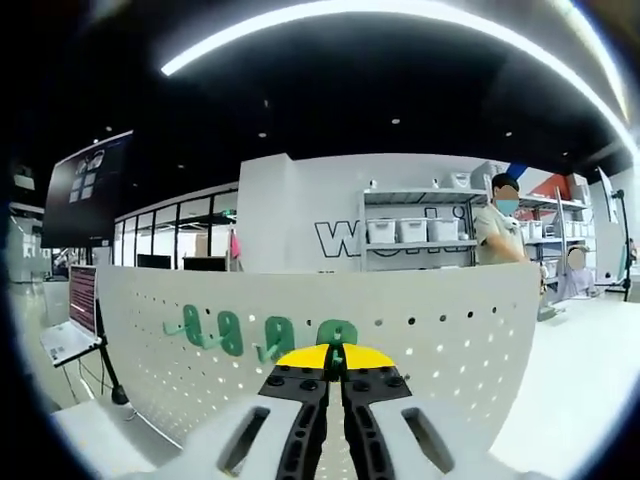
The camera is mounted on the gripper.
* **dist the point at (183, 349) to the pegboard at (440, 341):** 0.259 metres
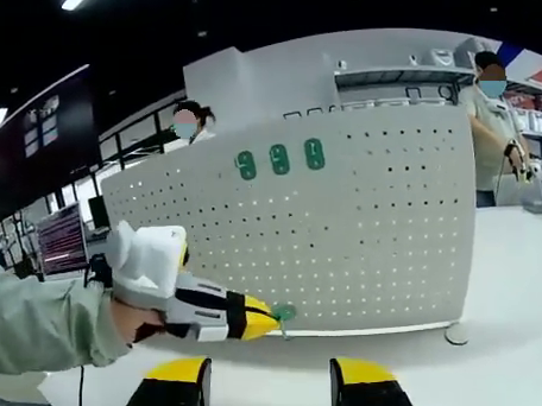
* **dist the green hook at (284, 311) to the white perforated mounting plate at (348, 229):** 0.156 metres
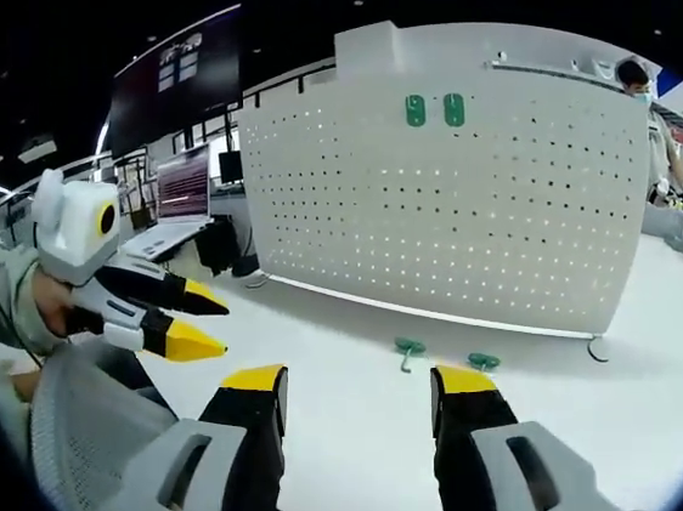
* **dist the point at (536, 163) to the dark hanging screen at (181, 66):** 0.868 metres
